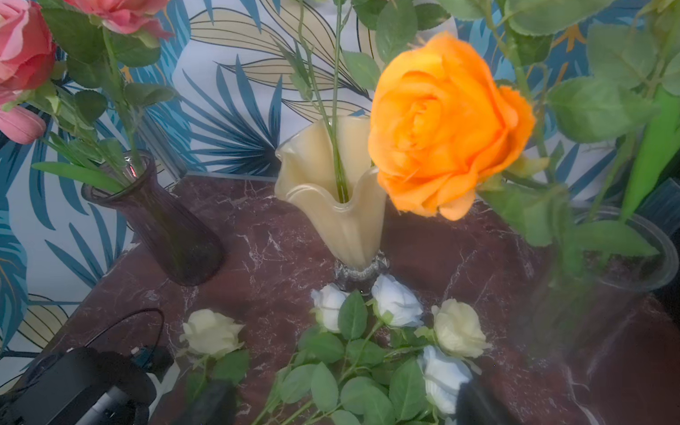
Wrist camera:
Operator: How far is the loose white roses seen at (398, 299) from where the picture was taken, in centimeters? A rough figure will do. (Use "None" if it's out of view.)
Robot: 39 centimeters
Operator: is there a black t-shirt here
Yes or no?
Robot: no
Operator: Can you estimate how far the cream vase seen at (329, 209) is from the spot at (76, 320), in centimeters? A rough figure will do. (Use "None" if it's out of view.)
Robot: 55 centimeters
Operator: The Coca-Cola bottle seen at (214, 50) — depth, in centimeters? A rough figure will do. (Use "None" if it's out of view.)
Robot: None
